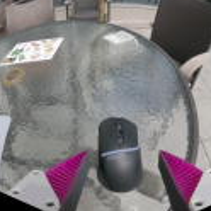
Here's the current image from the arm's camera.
the round grey marbled table at (118,75) vs the dark grey computer mouse at (118,154) nearer camera - The dark grey computer mouse
the surface at (45,63) camera distance - 38.4 centimeters
the surface at (123,53) depth - 41.2 centimeters
straight-line distance the dark grey computer mouse at (118,154) to the round grey marbled table at (118,75) - 21.2 centimeters
the surface at (193,53) camera depth - 84.6 centimeters
farther from lens, the surface at (53,92) or the surface at (136,174) - The surface at (53,92)
the surface at (53,92) → the surface at (193,53) length - 94.6 centimeters
camera range to the surface at (133,191) - 18.6 centimeters
